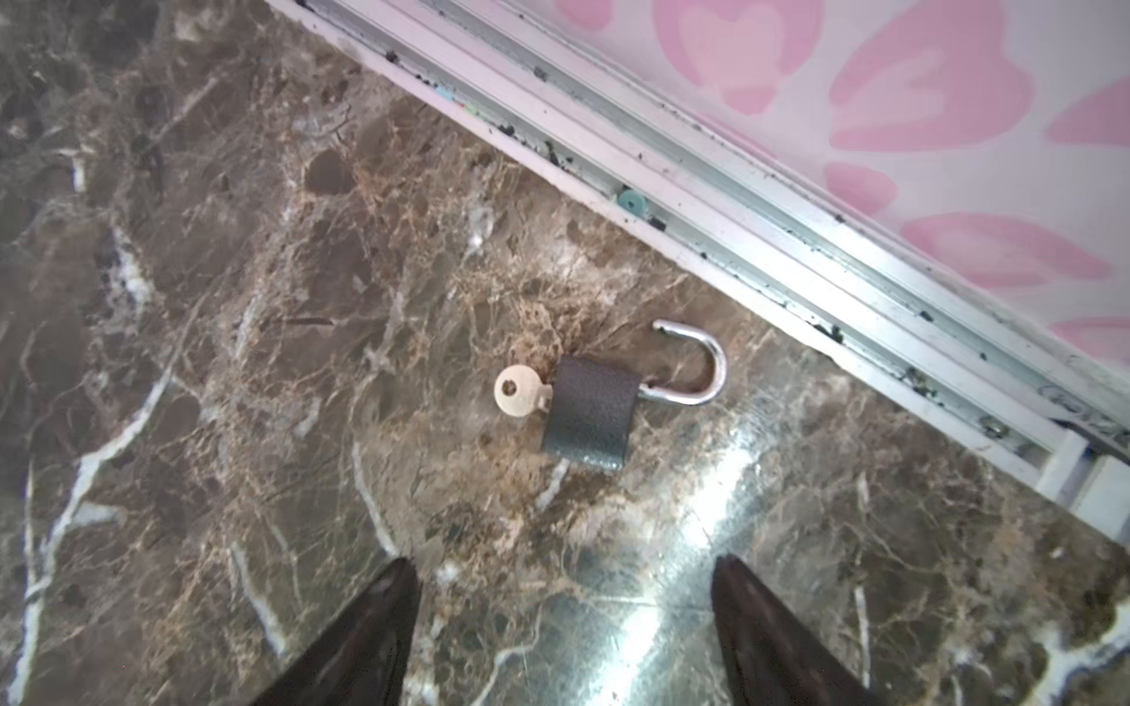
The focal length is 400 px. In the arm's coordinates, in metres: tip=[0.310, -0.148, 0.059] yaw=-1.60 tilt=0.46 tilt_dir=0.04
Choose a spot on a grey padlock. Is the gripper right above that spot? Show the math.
Grey padlock: at (594, 393)
Where the gripper would land: (562, 500)
Error right in the image ≈ 0.011 m
Error up in the image ≈ 0.037 m
Image right, in the arm's axes = (cos(yaw), sin(yaw)) = (cos(-1.60), sin(-1.60)) = (-0.029, -1.000)
Image up, in the arm's axes = (-sin(yaw), cos(yaw)) = (1.000, -0.029)
Move = error right × image right + error up × image up = 0.011 × (-0.029, -1.000) + 0.037 × (1.000, -0.029) = (0.037, -0.012) m
Goal = tip + move = (0.310, -0.148) + (0.037, -0.012) = (0.347, -0.160) m
Length of the move = √(0.037² + (-0.012)²) = 0.039 m
Lined up (within 0.02 m)? 0.039 ≥ 0.02, so no
